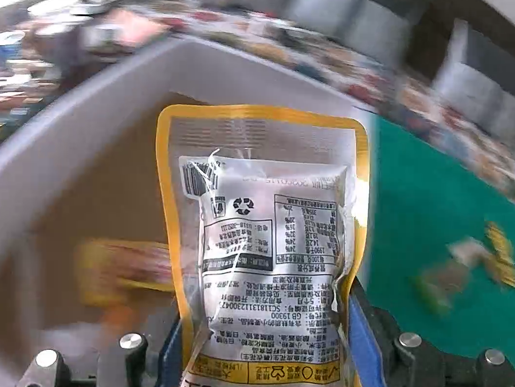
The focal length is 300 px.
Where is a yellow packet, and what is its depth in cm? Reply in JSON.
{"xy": [266, 189], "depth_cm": 10.7}
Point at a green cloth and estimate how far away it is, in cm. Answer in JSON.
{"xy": [432, 203], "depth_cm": 49.3}
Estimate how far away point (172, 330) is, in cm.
8.2
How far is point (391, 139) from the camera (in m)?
0.590
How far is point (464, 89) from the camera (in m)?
1.109
